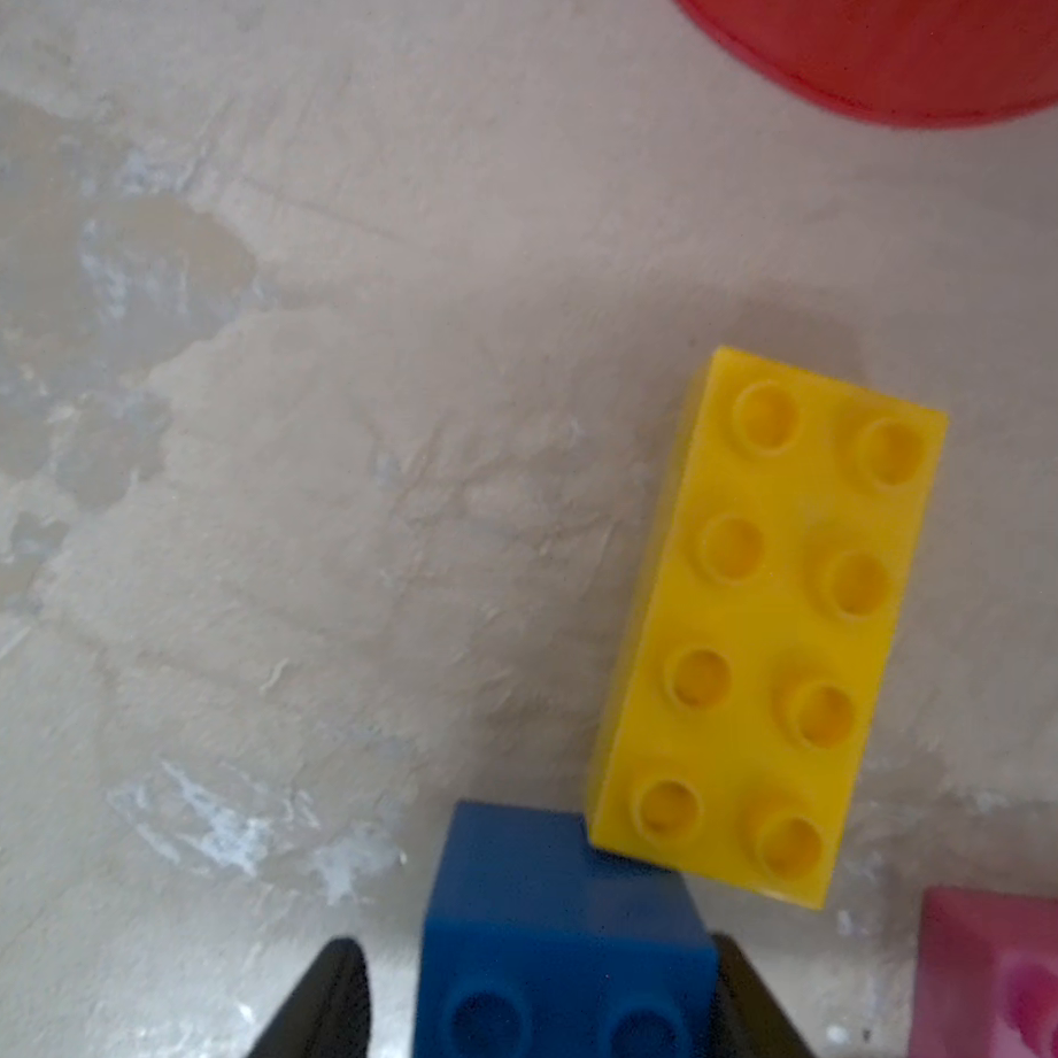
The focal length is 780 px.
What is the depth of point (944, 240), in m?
0.121
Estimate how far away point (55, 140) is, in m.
0.121
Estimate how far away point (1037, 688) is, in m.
0.122
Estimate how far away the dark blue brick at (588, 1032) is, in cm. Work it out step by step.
Physical span ≈ 3.1 cm
Endpoints: (414, 1016), (705, 1044)
Span in the image = √((705 − 414)² + (1044 − 1016)²) = 292 px
Distance = focal length × physical span / span in the image = 780 × 3.1 / 292 = 8.3 cm
